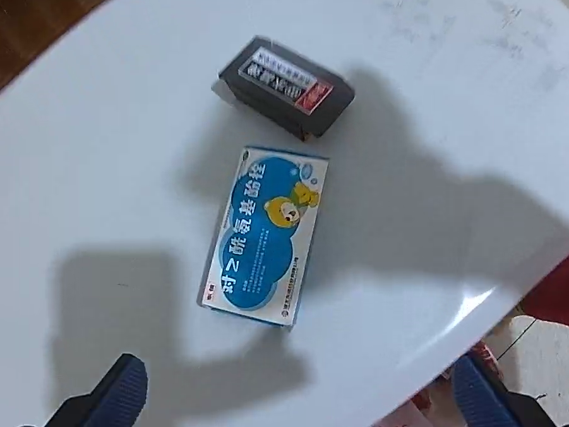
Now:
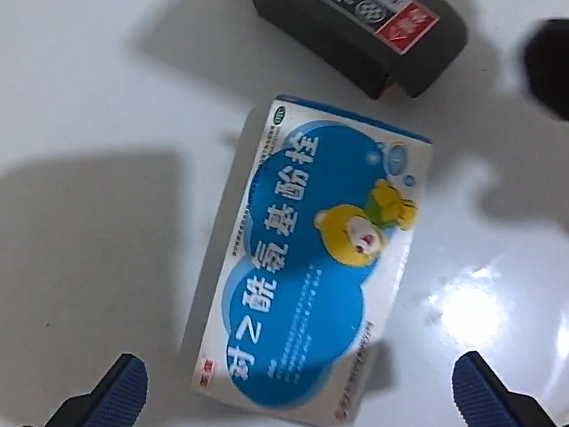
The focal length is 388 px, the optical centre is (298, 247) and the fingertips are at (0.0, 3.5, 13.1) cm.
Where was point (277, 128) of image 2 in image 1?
[244, 162]
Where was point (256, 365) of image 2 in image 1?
[236, 284]
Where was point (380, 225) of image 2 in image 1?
[298, 205]
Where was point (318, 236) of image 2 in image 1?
[266, 214]
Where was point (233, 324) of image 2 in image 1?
[224, 263]
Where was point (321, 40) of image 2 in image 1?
[269, 111]
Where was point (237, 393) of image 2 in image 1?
[227, 302]
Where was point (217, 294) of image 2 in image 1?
[216, 248]
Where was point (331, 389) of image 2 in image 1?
[278, 297]
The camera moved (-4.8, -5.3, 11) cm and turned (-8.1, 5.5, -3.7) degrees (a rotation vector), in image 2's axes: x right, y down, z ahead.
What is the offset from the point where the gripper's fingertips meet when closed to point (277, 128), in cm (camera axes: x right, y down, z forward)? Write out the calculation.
Same point in image 1: (244, 162)
Lens distortion: small
With the camera's turn undone = (244, 162) rotated by (8.1, -5.5, 3.7) degrees = (210, 95)
Parallax in x = 210 − 277 = -67 px
Pixels from centre = 210 − 298 = -88 px
Depth = (focal length × move right − pixels from centre × move ahead) ÷ parallax = (388 × (-4.8) − (-88) × 11) ÷ (-67) = (-1862.4 − (-968)) ÷ (-67) = -894.4 ÷ (-67) = 13.3 cm
Right of the camera = (x − centre x) × depth ÷ focal length = (277 − 298) × 13.3 ÷ 388 = -0.7 cm
Down from the camera = (y − centre y) × depth ÷ focal length = (128 − 247) × 13.3 ÷ 388 = -4.1 cm
From the fingertips = (right, down, depth) − fingertips = (-0.7, -4.1, 13.3) − (0.0, 3.5, 13.1) = (-0.7, -7.6, 0.2) cm
Between the fingers? no
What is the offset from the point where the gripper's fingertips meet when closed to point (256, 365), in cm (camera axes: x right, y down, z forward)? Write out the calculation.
Same point in image 1: (236, 284)
Lens distortion: small
With the camera's turn undone = (236, 284) rotated by (8.1, -5.5, 3.7) degrees = (197, 224)
Parallax in y = 224 − 365 = -141 px
Pixels from centre = 224 − 247 = -23 px
Depth = (focal length × move down − pixels from centre × move ahead) ÷ parallax = (388 × (-5.3) − (-23) × 11) ÷ (-141) = (-2056.4 − (-253)) ÷ (-141) = -1803.4 ÷ (-141) = 12.8 cm
Right of the camera ≈ -1.5 cm
Down from the camera ≈ 4.0 cm
From the fingertips = (right, down, depth) − fingertips = (-1.5, 4.0, 12.8) − (0.0, 3.5, 13.1) = (-1.5, 0.5, -0.3) cm
Between the fingers? yes
